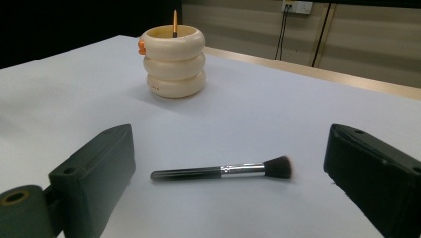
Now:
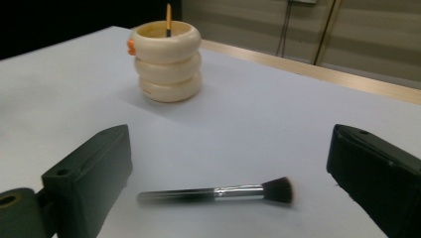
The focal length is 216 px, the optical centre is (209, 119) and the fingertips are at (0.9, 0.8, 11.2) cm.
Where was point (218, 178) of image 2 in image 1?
[223, 159]
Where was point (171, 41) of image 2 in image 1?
[178, 40]
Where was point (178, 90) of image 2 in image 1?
[183, 87]
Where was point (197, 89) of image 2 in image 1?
[201, 87]
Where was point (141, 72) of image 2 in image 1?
[150, 70]
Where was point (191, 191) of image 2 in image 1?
[199, 169]
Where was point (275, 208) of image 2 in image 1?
[275, 183]
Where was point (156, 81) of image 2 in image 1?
[163, 78]
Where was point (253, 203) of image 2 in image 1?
[255, 178]
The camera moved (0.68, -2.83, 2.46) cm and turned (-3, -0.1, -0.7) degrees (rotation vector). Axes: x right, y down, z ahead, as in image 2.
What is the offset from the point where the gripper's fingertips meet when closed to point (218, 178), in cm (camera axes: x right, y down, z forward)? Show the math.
In image 1: (223, 159)
Lens distortion: small
Without the rotation = (223, 159) rotated by (3, 0.1, 0.7) degrees = (223, 148)
Disparity in y = 148 − 178 = -30 px
Pixels from centre = 148 − 119 = 29 px
Depth = (focal length × move down − pixels from centre × move ahead) ÷ disparity = (216 × (-2.83) − 29 × 2.46) ÷ (-30) = (-611.28 − 71.34) ÷ (-30) = -682.62 ÷ (-30) = 22.8 cm
Right of the camera = (x − centre x) × depth ÷ focal length = (218 − 209) × 22.8 ÷ 216 = 1.0 cm
Down from the camera = (y − centre y) × depth ÷ focal length = (178 − 119) × 22.8 ÷ 216 = 6.2 cm
Offset = (right, down, depth) − fingertips = (1.0, 6.2, 22.8) − (0.9, 0.8, 11.2) = (0.1, 5.4, 11.6) cm
Between the fingers? no
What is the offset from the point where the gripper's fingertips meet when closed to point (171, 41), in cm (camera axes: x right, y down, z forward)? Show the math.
In image 1: (178, 40)
Lens distortion: small
Without the rotation = (178, 40) rotated by (3, 0.1, 0.7) degrees = (179, 27)
Disparity in y = 27 − 41 = -14 px
Pixels from centre = 27 − 119 = -92 px
Depth = (focal length × move down − pixels from centre × move ahead) ÷ disparity = (216 × (-2.83) − (-92) × 2.46) ÷ (-14) = (-611.28 − (-226.32)) ÷ (-14) = -384.96 ÷ (-14) = 27.5 cm
Right of the camera = (x − centre x) × depth ÷ focal length = (171 − 209) × 27.5 ÷ 216 = -4.8 cm
Down from the camera = (y − centre y) × depth ÷ focal length = (41 − 119) × 27.5 ÷ 216 = -9.9 cm
Offset = (right, down, depth) − fingertips = (-4.8, -9.9, 27.5) − (0.9, 0.8, 11.2) = (-5.7, -10.7, 16.3) cm
Between the fingers? no
